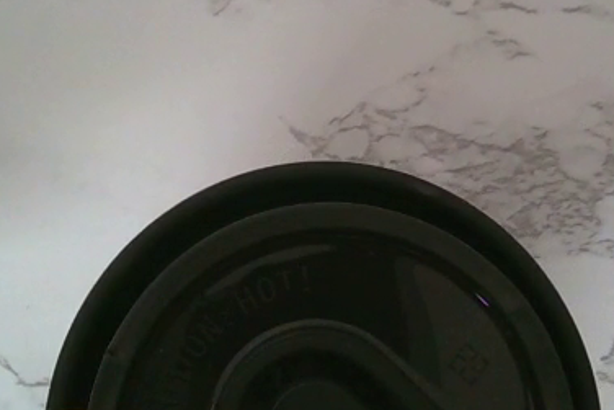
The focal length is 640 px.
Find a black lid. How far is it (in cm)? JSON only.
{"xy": [333, 402], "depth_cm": 8.9}
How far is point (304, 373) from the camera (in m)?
0.090
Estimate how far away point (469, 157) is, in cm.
16.9
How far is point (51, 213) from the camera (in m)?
0.213
